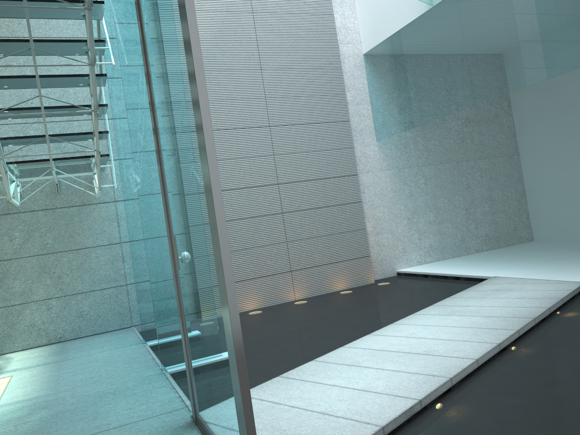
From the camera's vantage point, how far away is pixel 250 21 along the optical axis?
17.6 ft

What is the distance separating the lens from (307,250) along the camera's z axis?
539 centimetres

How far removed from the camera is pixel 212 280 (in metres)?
1.58

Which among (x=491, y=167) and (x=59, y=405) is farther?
(x=491, y=167)

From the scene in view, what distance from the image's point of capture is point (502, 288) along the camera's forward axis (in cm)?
403

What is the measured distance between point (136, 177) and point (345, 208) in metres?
3.02

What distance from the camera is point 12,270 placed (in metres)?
4.45

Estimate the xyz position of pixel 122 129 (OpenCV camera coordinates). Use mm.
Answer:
(-1146, -480, 3438)

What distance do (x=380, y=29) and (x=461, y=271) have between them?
2835 millimetres

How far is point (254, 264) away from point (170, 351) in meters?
2.50

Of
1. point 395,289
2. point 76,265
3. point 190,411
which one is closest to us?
point 190,411

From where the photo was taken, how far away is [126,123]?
3211mm

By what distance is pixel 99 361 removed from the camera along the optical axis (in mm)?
3578

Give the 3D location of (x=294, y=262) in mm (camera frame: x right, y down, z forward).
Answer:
(45, 661, 5311)

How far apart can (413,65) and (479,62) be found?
0.93m

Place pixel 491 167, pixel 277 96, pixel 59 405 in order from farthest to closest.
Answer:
pixel 491 167 > pixel 277 96 > pixel 59 405

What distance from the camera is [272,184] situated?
5.29 meters

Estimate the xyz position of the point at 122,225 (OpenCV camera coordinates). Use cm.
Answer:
(-147, 22, 440)

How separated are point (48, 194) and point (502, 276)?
4204mm

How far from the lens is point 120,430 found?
2194 millimetres

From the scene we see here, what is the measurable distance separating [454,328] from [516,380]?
80 centimetres

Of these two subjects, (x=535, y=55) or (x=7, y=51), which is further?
(x=535, y=55)

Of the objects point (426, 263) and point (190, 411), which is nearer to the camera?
point (190, 411)
